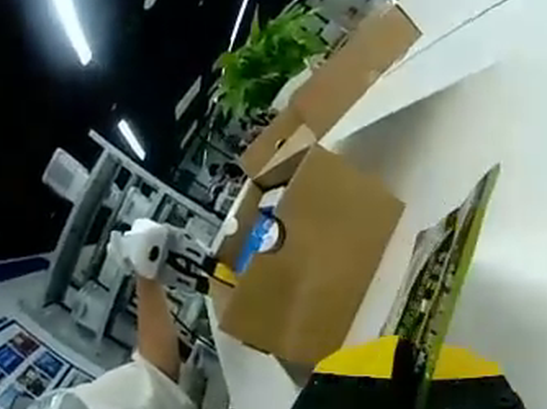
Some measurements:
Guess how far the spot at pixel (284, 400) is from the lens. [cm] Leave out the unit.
29

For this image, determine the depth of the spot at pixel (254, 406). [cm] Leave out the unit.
35

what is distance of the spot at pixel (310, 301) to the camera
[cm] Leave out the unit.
24

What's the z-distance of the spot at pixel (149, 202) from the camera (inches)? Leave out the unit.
107

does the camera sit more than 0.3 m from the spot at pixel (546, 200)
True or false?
False

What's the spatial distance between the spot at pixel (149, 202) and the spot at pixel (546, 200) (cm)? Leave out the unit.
283

